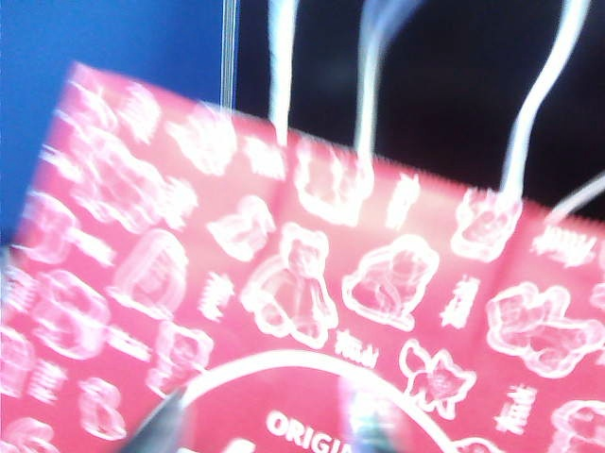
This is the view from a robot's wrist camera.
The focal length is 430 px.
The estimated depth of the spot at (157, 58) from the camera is 56 cm.
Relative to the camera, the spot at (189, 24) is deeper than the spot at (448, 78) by 32 cm.
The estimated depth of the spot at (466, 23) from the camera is 25 cm.
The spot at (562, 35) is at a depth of 23 cm.
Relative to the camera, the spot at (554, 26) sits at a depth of 23 cm.
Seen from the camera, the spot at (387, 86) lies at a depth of 29 cm.
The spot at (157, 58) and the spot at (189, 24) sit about 7 cm from each other.
